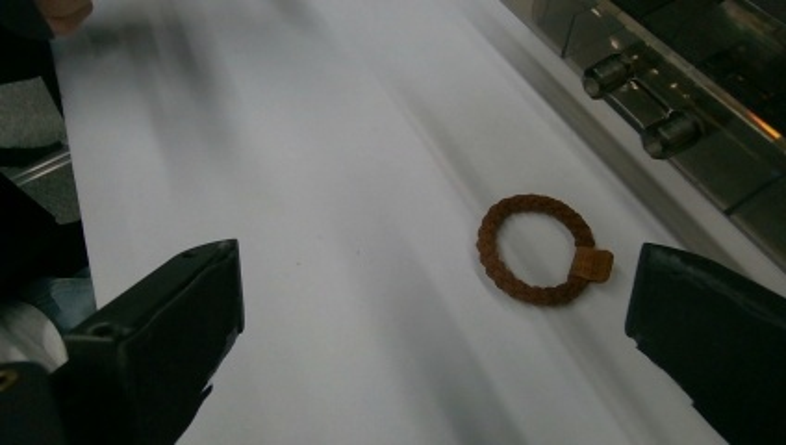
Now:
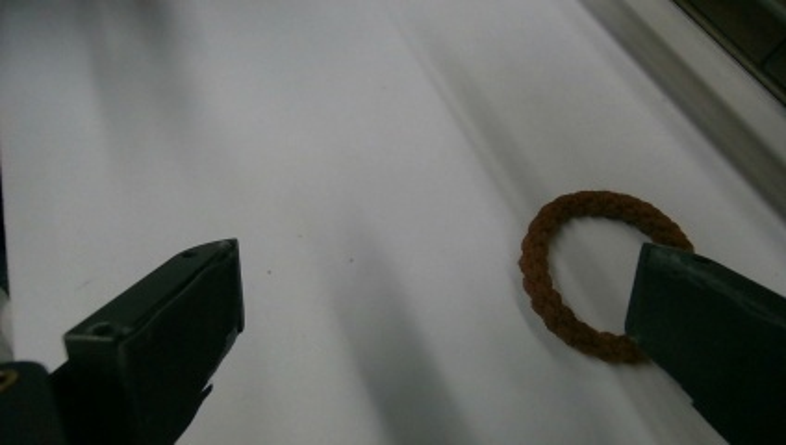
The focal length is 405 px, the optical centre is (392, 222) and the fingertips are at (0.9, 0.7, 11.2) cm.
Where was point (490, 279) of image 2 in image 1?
[456, 257]
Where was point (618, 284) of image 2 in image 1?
[542, 256]
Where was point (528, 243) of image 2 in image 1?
[482, 231]
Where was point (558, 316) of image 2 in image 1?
[503, 277]
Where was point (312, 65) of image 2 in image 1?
[319, 109]
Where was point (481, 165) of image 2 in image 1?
[446, 180]
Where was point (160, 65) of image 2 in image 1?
[202, 109]
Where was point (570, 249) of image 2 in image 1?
[510, 234]
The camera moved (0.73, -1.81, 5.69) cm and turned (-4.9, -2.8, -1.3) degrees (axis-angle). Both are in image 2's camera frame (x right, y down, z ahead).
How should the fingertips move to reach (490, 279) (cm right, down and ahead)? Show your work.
Same point in image 1: (456, 257)
Lens distortion: small
With the camera's turn undone = (456, 257) rotated by (4.9, 2.8, 1.3) degrees = (476, 224)
Shift in y = 224 - 279 = -55 px
Pixels from centre = 224 - 222 = 2 px
Depth = (focal length × move down - pixels from centre × move ahead) / shift = (405 × (-1.81) - 2 × 5.69) / (-55) = (-733.05 - 11.38) / (-55) = -744.43 / (-55) = 13.5 cm
Right of the camera = (x - centre x) × depth / focal length = (490 - 392) × 13.5 / 405 = 3.3 cm
Down from the camera = (y - centre y) × depth / focal length = (279 - 222) × 13.5 / 405 = 1.9 cm
Offset = (right, down, depth) - fingertips = (3.3, 1.9, 13.5) - (0.9, 0.7, 11.2) = (2.4, 1.2, 2.3) cm
Between the fingers? no
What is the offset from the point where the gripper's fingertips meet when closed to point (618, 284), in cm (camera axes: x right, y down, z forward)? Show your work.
Same point in image 1: (542, 256)
Lens distortion: small
With the camera's turn undone = (542, 256) rotated by (4.9, 2.8, 1.3) degrees = (564, 225)
Shift in y = 225 - 284 = -59 px
Pixels from centre = 225 - 222 = 3 px
Depth = (focal length × move down - pixels from centre × move ahead) / shift = (405 × (-1.81) - 3 × 5.69) / (-59) = (-733.05 - 17.07) / (-59) = -750.12 / (-59) = 12.7 cm
Right of the camera = (x - centre x) × depth / focal length = (618 - 392) × 12.7 / 405 = 7.1 cm
Down from the camera = (y - centre y) × depth / focal length = (284 - 222) × 12.7 / 405 = 1.9 cm
Offset = (right, down, depth) - fingertips = (7.1, 1.9, 12.7) - (0.9, 0.7, 11.2) = (6.2, 1.2, 1.5) cm
Between the fingers? no
